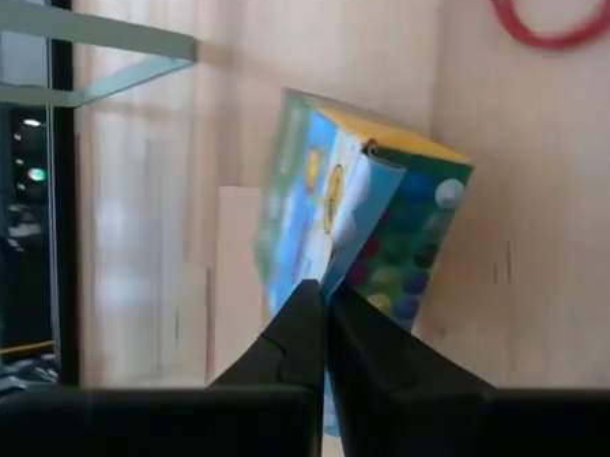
> How far into the scene is pixel <538, 231>, counting from the camera in centimetres? Return JSON.
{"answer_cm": 14.0}
> Can you tell how far pixel <420, 348> is from the camera in centimetres? Return JSON.
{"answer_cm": 7.1}
> Which one is less deep in the scene, pixel <564, 182> or pixel <110, 348>? Return JSON.
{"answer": "pixel <564, 182>"}
